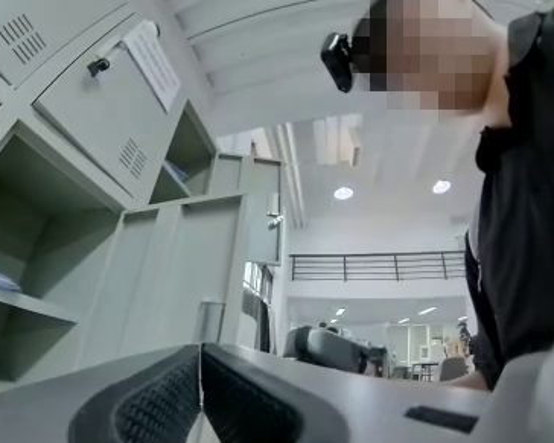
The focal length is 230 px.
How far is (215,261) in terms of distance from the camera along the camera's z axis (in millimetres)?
290

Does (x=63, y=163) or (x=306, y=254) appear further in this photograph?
(x=306, y=254)

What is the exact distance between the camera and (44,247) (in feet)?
1.290

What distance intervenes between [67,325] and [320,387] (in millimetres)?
461

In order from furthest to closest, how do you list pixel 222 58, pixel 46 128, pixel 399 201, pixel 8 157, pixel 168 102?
pixel 399 201
pixel 222 58
pixel 168 102
pixel 8 157
pixel 46 128

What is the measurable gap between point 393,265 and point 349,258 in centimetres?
121.5

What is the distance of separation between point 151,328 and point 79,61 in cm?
45.8

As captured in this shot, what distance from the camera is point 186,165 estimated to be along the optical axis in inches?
34.45

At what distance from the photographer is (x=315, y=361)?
0.201 meters

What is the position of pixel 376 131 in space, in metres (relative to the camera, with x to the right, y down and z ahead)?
(2.003, -1.733, 4.523)

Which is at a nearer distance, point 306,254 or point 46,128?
point 46,128

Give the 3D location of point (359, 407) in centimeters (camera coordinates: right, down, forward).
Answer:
(2.9, 5.5, 6.1)

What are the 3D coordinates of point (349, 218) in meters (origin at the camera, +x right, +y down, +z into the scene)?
(2.027, -0.095, 6.683)

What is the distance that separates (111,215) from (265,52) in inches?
65.20

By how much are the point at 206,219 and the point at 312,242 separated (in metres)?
6.506

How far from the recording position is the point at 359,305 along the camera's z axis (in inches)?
241.93

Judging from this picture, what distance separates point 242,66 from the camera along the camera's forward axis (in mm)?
1567

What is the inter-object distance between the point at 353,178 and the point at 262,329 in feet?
14.642

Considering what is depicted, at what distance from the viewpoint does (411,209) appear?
20.685 feet

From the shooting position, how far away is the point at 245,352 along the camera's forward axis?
0.095 meters

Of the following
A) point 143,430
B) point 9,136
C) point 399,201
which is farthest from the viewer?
point 399,201

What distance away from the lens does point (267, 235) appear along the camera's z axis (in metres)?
0.751

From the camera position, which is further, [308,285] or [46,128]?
[308,285]
